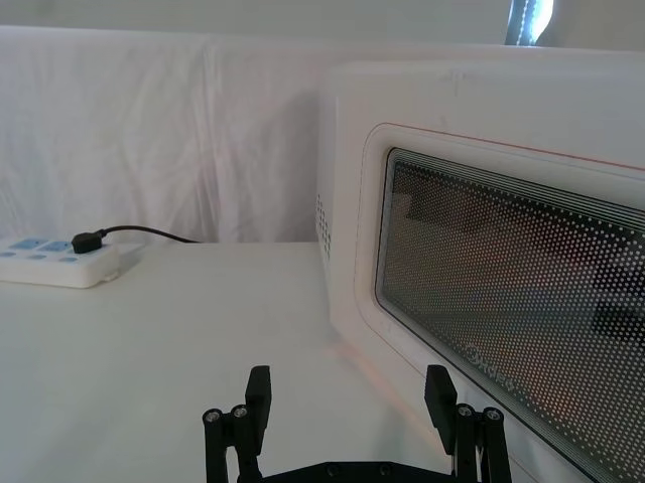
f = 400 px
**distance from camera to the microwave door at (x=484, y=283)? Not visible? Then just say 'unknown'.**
23.1 centimeters

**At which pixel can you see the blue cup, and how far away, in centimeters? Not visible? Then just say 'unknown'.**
unknown

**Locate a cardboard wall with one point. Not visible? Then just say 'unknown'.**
unknown

